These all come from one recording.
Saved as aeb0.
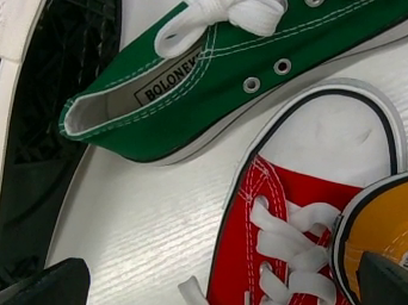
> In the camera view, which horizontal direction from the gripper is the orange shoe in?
left
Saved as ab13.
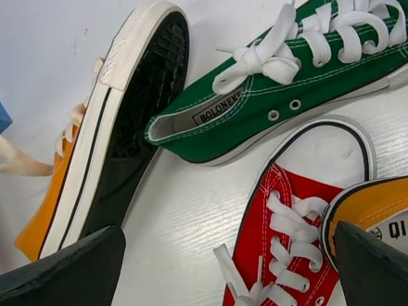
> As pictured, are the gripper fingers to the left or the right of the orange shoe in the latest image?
right
